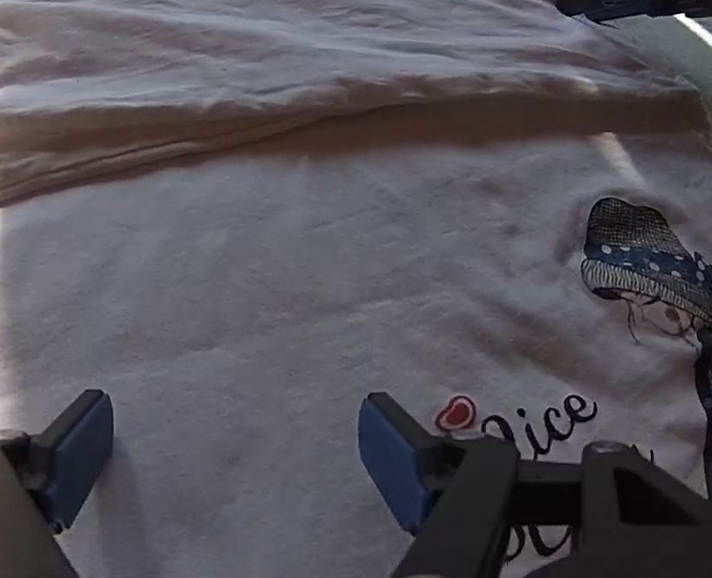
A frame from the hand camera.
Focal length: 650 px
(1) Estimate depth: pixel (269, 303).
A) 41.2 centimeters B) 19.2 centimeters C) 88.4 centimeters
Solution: B) 19.2 centimeters
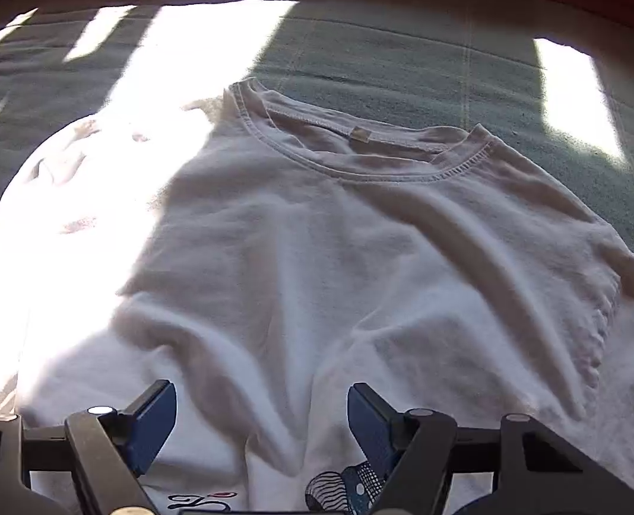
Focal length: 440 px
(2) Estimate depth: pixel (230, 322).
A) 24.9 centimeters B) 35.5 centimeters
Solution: A) 24.9 centimeters
